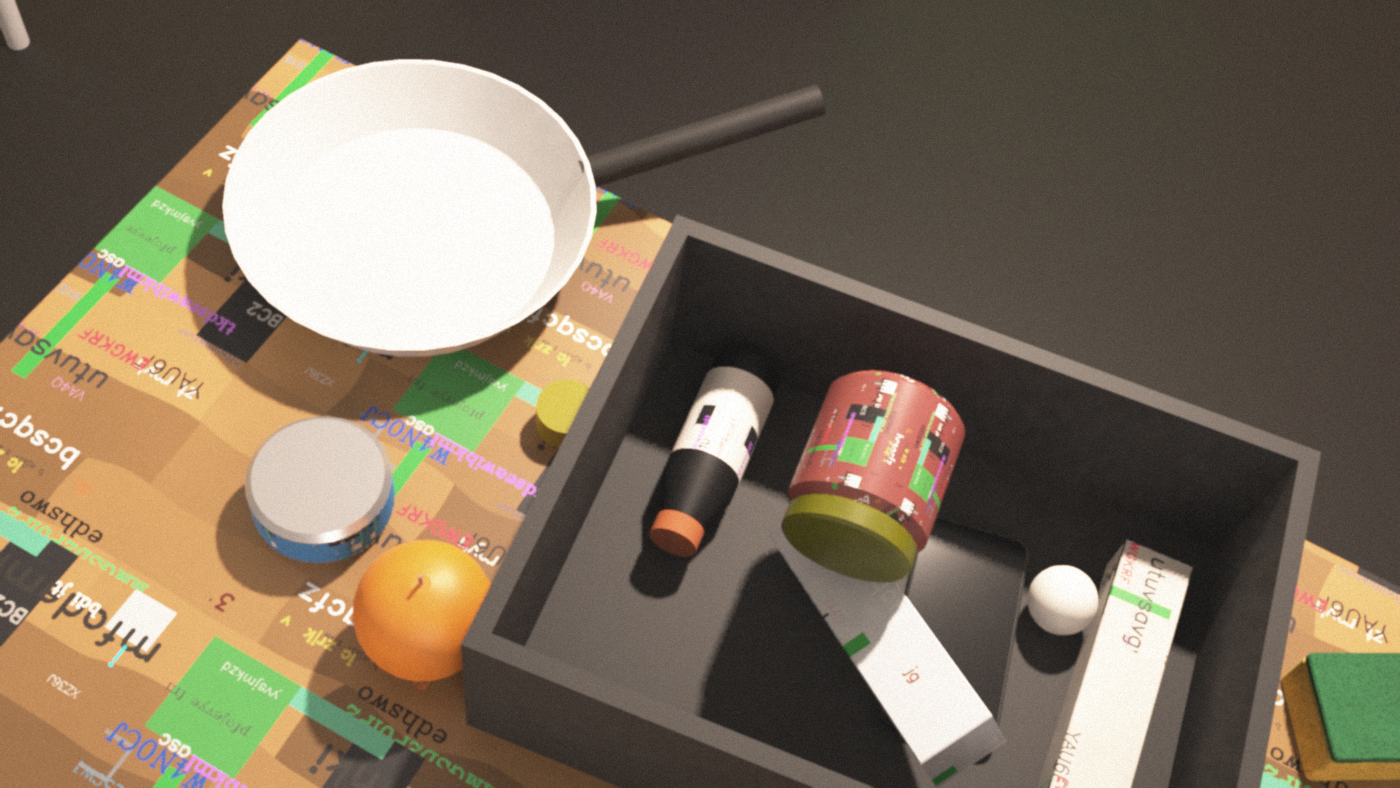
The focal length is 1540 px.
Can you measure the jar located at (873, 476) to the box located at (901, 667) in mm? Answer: 107 mm
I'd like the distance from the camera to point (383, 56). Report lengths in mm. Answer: 2118 mm
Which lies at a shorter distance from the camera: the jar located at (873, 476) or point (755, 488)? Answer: the jar located at (873, 476)
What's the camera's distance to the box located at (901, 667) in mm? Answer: 835 mm
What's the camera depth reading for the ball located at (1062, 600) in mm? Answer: 908 mm
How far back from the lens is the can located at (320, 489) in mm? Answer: 902 mm
